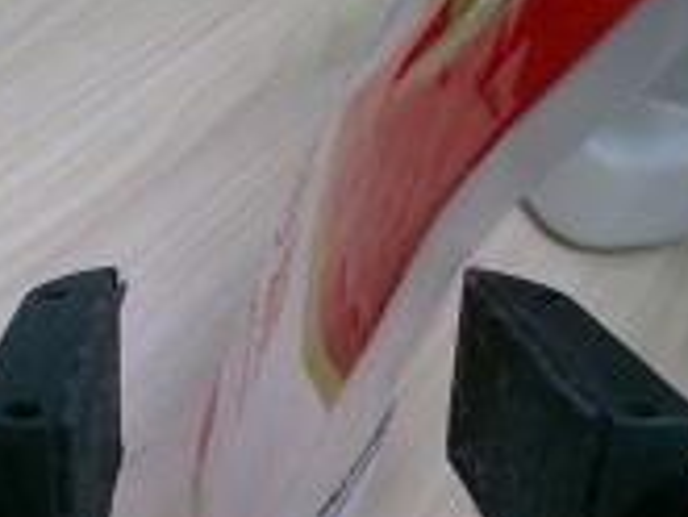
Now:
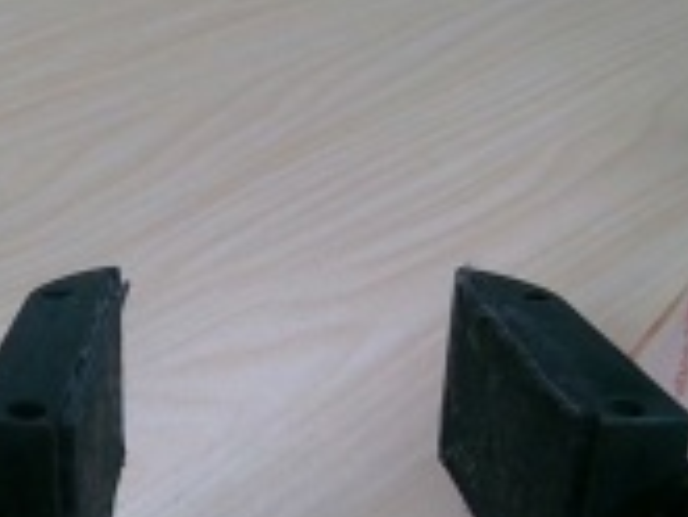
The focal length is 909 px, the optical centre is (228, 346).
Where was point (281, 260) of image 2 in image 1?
out of view
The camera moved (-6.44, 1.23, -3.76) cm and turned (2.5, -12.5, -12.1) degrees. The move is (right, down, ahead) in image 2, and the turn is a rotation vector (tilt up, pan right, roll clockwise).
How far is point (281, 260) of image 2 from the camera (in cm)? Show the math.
Same point in image 1: out of view, so can't triangulate
Depth ≈ 33.3 cm
